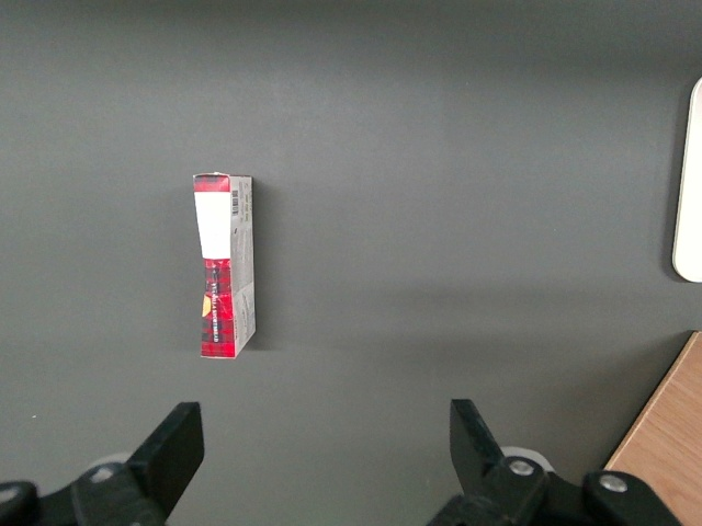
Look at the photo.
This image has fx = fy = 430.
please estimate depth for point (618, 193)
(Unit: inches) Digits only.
20.7
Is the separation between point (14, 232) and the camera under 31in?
yes
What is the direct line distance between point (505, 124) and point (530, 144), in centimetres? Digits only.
3.9
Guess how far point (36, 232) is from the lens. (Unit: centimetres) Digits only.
53.3
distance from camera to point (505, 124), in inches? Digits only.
20.1
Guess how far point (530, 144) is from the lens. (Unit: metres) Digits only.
0.514
